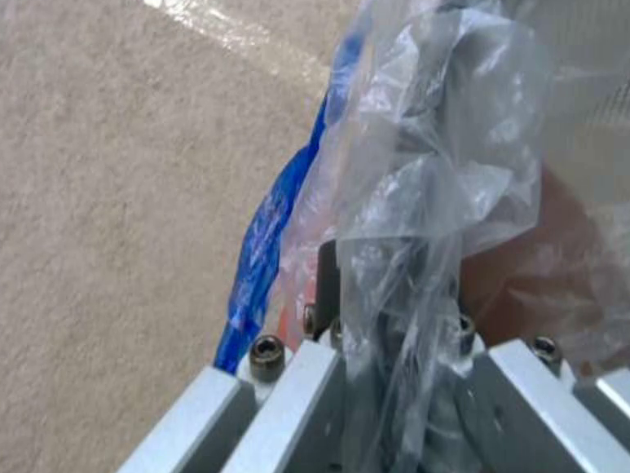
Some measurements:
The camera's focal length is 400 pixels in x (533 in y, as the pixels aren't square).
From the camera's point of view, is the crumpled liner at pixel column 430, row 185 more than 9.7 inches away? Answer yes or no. No.
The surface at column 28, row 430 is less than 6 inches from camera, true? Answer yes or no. No.
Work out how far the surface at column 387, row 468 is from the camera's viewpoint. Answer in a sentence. Looking through the camera, the surface at column 387, row 468 is about 3.9 inches away.
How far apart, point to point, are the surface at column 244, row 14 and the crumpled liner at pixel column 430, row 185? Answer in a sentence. distance from the surface at column 244, row 14 to the crumpled liner at pixel column 430, row 185 is roughly 17.7 inches
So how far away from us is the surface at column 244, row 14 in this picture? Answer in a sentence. The z-distance from the camera to the surface at column 244, row 14 is 19.4 inches.
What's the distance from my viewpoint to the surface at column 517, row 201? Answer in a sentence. The photo places the surface at column 517, row 201 at a depth of 4.4 inches.
